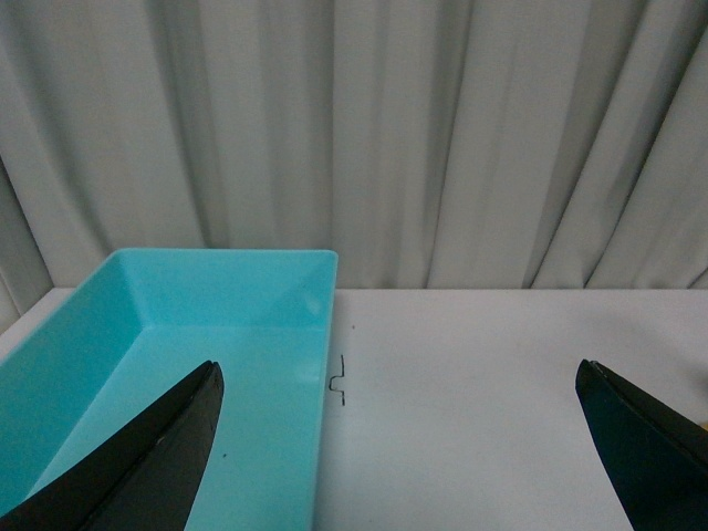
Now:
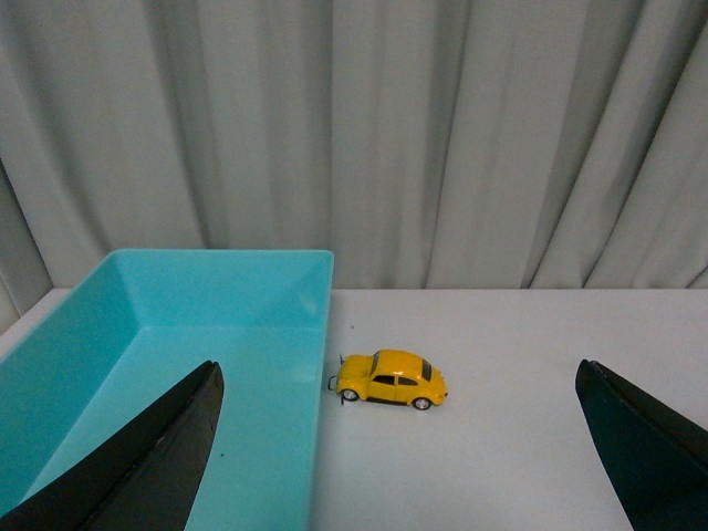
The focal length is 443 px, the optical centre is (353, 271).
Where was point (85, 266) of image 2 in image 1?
[86, 265]
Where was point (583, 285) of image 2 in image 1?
[585, 286]
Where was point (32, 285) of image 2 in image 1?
[33, 285]
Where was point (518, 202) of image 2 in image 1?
[520, 203]
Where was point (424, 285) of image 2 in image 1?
[425, 285]
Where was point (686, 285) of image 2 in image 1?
[687, 286]
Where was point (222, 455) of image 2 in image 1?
[224, 455]
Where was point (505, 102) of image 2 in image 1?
[507, 102]
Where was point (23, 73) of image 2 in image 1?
[25, 72]
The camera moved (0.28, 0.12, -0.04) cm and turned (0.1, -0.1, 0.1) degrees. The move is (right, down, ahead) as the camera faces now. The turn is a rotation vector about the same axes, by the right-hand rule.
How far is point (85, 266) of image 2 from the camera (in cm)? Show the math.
In image 1: (86, 265)
Lens distortion: small
Without the rotation = (86, 265) rotated by (-0.1, 0.1, -0.1) degrees = (87, 266)
Disparity in x = 87 - 85 = 2 px, too small to triangulate
Depth by eye ≈ 57.1 cm
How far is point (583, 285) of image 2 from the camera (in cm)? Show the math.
In image 1: (585, 286)
Lens distortion: small
Without the rotation = (585, 286) rotated by (-0.1, 0.1, -0.1) degrees = (586, 286)
Disparity in x = 586 - 583 = 3 px, too small to triangulate
Depth by eye ≈ 61.8 cm
